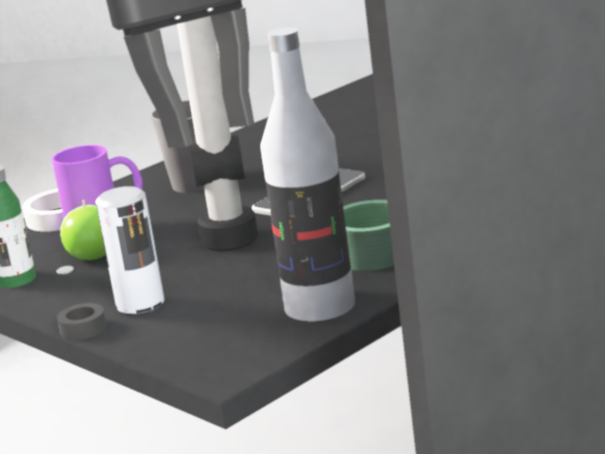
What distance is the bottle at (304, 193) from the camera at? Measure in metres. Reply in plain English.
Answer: 1.42 meters.
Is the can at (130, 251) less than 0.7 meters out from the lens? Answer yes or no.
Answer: no
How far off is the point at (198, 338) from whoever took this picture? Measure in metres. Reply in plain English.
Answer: The camera is 1.47 meters from the point at (198, 338).
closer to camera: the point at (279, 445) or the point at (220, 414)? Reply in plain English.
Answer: The point at (220, 414) sits closer.
